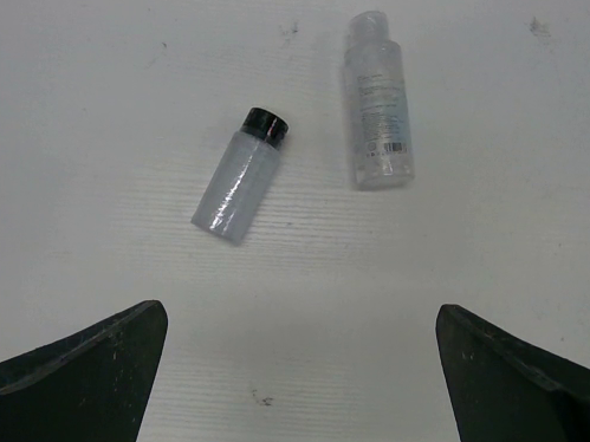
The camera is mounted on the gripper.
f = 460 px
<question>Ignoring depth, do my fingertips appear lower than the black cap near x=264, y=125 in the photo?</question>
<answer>yes</answer>
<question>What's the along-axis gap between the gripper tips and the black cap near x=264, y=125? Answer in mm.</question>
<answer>182 millimeters</answer>
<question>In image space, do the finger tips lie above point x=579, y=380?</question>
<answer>yes</answer>
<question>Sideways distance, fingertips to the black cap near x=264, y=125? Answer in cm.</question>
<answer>left: 3.2 centimeters</answer>
